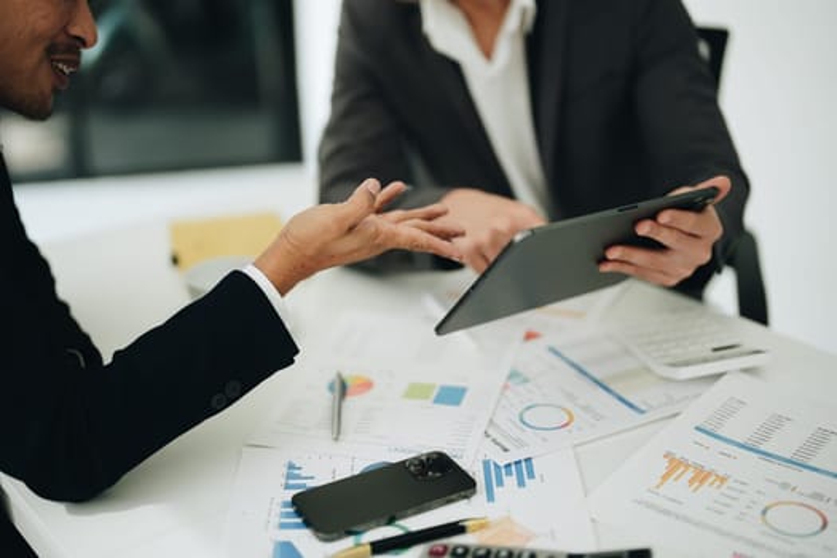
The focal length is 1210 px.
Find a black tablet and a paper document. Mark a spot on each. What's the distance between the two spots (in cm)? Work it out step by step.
Black tablet: at (557, 260), depth: about 107.0 cm
Paper document: at (392, 389), depth: about 111.0 cm
Offset in the image plane: about 18.7 cm
Depth offset = 111.0 - 107.0 = 4.0 cm
Distance = sqrt(offset in the image plane^2 + depth offset^2) = sqrt(18.7^2 + 4.0^2) = 19.1 cm
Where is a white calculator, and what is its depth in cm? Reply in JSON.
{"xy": [691, 343], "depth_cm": 115.7}
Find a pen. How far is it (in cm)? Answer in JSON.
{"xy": [337, 404], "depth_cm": 107.0}
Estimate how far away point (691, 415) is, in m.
1.048
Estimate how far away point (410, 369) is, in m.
1.146
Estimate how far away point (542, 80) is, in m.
1.380
